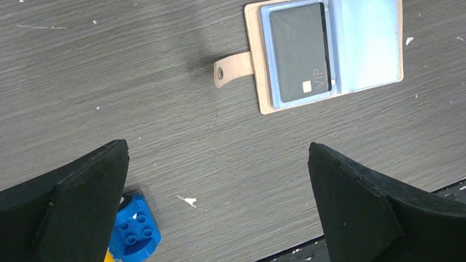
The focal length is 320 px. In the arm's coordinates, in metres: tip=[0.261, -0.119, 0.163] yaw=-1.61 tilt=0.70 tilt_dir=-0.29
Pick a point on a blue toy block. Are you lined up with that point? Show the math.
Blue toy block: at (135, 235)
Going straight down, the gripper lands at: (184, 96)
Gap right in the image ~ -0.050 m
Gap up in the image ~ -0.125 m
Image right, in the arm's axes = (cos(yaw), sin(yaw)) = (cos(-1.61), sin(-1.61)) = (-0.039, -0.999)
Image up, in the arm's axes = (-sin(yaw), cos(yaw)) = (0.999, -0.039)
Move = gap right * image right + gap up * image up = -0.050 * (-0.039, -0.999) + (-0.125) * (0.999, -0.039) = (-0.123, 0.055) m
Goal = tip + move = (0.261, -0.119) + (-0.123, 0.055) = (0.138, -0.064) m
Length of the move = sqrt((-0.123)**2 + 0.055**2) = 0.135 m
Lined up (within 0.02 m)? 0.135 >= 0.02, so no
